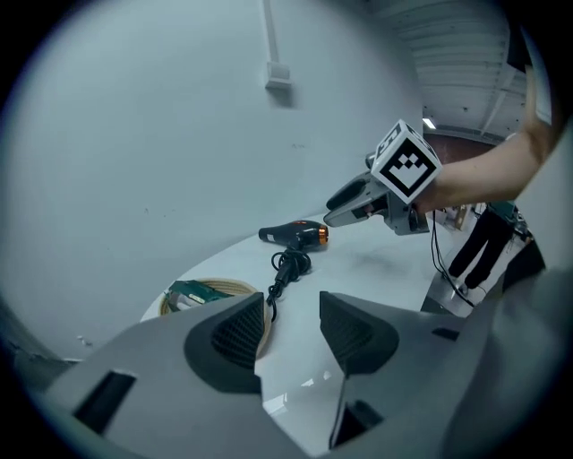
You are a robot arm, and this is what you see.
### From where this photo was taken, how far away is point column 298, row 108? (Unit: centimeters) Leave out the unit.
42.7

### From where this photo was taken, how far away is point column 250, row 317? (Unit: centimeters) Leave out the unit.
7.1

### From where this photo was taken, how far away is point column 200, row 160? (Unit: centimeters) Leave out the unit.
36.0

